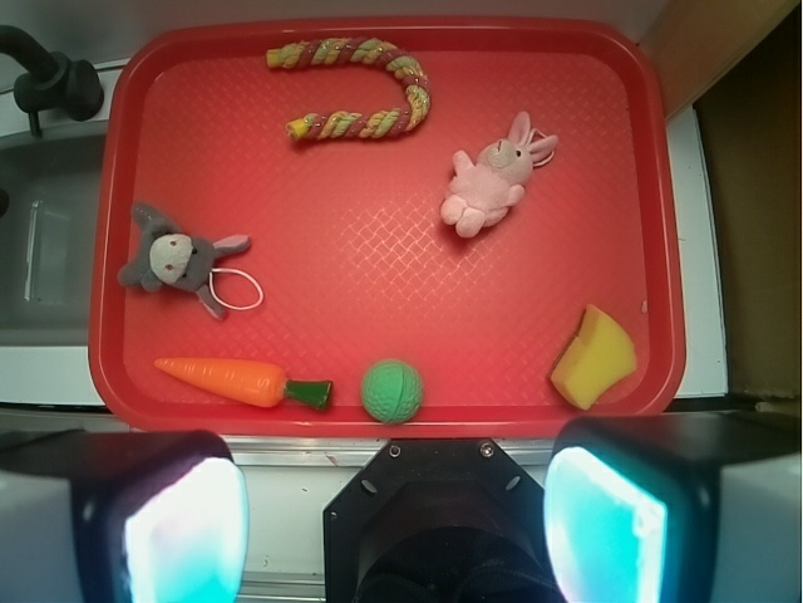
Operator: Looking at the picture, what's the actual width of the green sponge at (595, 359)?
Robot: I'd put it at 1.5 inches.
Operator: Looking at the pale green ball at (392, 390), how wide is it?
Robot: The pale green ball at (392, 390): about 1.5 inches.
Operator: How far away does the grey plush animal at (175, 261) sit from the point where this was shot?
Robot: The grey plush animal at (175, 261) sits about 10.6 inches away.
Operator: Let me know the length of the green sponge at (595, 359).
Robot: 2.3 inches end to end.
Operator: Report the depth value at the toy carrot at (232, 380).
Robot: Close to 10.7 inches.
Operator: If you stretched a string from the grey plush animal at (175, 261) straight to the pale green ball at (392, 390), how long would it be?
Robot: The distance is about 6.5 inches.
